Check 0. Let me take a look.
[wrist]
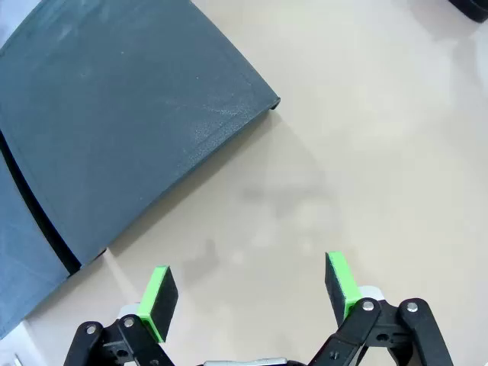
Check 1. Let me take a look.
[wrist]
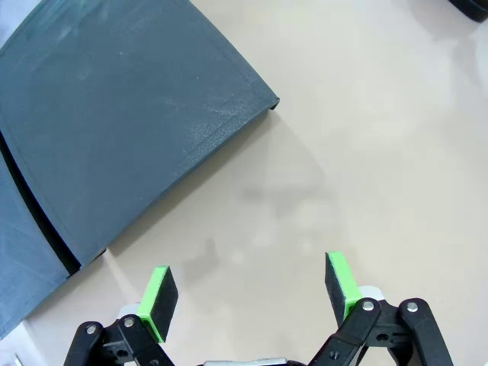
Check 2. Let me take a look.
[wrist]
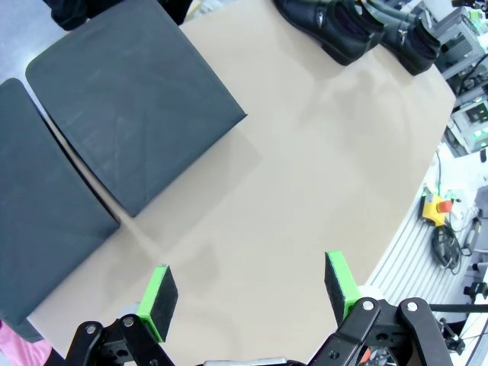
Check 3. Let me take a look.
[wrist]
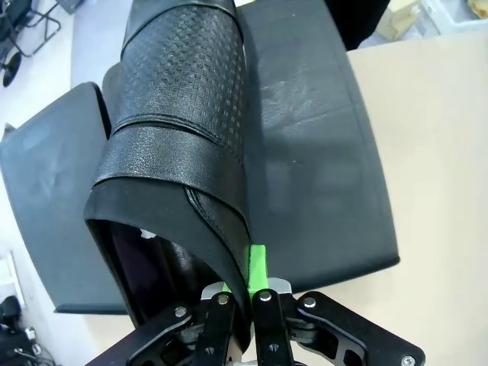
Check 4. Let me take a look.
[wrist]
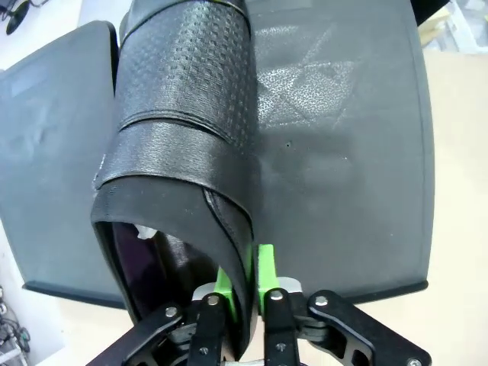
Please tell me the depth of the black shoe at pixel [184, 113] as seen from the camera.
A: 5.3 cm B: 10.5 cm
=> B
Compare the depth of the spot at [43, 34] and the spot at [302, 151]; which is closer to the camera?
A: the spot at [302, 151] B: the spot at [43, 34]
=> A
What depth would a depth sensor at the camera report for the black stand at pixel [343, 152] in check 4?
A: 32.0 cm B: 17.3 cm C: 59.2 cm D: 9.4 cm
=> B
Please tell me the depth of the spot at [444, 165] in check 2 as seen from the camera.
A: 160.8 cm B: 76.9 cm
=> B
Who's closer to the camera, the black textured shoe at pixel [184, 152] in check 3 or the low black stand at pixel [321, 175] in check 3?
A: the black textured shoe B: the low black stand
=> A
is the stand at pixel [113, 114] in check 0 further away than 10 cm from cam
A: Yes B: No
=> A
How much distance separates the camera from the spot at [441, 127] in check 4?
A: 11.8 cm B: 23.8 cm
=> B
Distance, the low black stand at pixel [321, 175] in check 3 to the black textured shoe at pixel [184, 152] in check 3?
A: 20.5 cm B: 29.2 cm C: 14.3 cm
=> C
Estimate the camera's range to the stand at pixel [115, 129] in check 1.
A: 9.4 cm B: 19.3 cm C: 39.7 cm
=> B
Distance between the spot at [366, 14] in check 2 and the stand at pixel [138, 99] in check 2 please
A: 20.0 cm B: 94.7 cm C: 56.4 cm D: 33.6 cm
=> C
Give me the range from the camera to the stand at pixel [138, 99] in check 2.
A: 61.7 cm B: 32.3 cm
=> B
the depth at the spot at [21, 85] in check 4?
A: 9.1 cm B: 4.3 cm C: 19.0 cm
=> C
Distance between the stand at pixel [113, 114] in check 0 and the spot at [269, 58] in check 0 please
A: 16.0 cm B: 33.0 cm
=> A
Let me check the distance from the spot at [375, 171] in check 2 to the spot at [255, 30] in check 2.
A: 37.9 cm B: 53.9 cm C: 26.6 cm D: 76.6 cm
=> A
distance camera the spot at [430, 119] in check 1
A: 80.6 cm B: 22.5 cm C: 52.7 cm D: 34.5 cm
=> B
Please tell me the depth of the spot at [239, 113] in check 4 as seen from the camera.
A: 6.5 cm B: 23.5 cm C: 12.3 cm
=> C
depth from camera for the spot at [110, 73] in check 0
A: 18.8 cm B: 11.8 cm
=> A
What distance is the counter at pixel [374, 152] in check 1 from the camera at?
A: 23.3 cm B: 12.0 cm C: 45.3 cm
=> A
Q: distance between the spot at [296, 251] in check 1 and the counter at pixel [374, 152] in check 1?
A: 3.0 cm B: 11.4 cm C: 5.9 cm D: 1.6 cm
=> B
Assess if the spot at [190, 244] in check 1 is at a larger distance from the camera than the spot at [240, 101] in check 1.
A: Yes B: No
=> A
